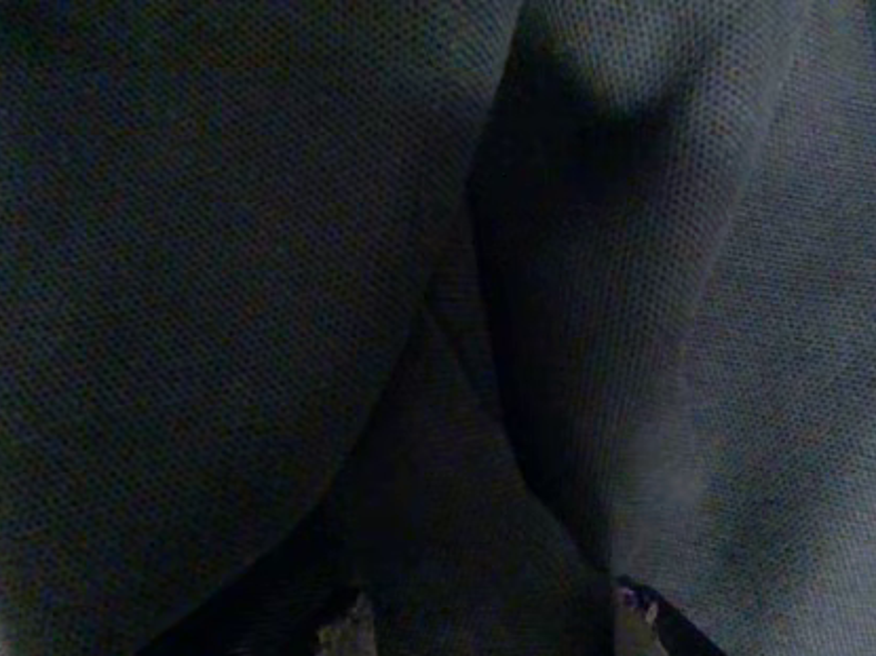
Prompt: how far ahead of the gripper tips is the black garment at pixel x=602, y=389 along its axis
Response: 1.3cm

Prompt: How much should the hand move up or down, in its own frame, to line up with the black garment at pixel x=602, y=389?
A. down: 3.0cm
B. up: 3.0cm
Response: B. up: 3.0cm

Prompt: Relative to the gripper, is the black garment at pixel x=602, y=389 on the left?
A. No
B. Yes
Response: A. No

